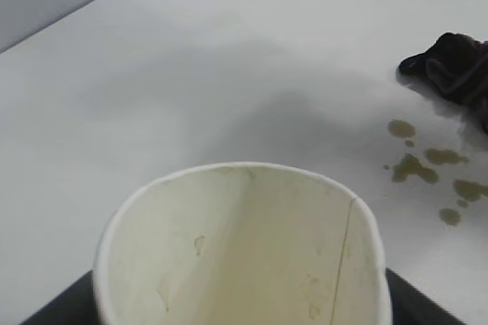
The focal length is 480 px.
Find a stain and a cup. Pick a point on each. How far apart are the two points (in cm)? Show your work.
Stain: at (409, 166), depth ≈ 28.6 cm
Cup: at (242, 289), depth ≈ 15.6 cm
Gap across the image ≈ 10.9 cm
Depth gap = 28.6 - 15.6 = 13.0 cm
Distance = √(gap across the image² + depth gap²) = √(10.9² + 13.0²) = 17.0 cm
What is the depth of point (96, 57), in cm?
34.9
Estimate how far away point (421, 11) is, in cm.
39.6
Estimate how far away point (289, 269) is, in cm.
14.5
